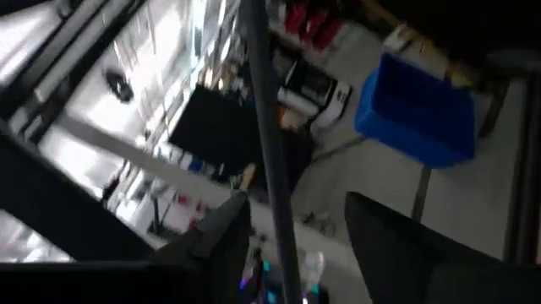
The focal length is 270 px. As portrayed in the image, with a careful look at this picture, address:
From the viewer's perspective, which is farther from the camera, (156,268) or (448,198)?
(448,198)

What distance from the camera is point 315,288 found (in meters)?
2.011

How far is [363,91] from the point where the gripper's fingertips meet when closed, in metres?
1.511

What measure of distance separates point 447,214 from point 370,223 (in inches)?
60.58

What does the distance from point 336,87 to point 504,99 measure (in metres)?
2.228

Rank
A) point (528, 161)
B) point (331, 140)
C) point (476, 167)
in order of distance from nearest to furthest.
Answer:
point (528, 161)
point (476, 167)
point (331, 140)

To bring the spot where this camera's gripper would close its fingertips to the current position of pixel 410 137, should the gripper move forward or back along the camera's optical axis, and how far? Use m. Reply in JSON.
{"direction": "forward", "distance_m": 1.237}

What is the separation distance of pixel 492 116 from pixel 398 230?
5.612 feet

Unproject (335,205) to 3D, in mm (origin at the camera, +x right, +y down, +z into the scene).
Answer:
(559, 452, 2443)

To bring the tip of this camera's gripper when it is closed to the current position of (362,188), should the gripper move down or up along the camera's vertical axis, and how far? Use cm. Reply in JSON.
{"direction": "down", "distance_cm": 24.8}

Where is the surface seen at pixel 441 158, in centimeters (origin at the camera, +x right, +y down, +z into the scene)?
(88.5, 1.7, 142.0)

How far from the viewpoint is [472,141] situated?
1.396m

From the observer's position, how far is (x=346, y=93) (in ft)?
11.374

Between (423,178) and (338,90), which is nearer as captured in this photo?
(423,178)

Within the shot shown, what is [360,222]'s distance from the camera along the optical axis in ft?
0.297

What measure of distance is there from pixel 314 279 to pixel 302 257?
14.43 inches

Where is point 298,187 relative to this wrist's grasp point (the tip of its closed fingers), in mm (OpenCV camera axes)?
(332, 398, 3459)

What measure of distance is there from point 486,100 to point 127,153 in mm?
1768

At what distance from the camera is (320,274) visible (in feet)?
7.028

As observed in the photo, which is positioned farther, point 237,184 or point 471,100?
point 237,184

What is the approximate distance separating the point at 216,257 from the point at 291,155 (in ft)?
11.934

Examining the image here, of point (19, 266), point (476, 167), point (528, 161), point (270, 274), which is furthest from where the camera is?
point (270, 274)

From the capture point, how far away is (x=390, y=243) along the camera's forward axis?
7.2cm

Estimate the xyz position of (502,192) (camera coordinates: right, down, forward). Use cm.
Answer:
(97.9, 15.8, 115.1)

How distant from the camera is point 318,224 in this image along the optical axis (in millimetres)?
2556

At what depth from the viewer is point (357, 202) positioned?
0.093 m

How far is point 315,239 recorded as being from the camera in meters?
0.374
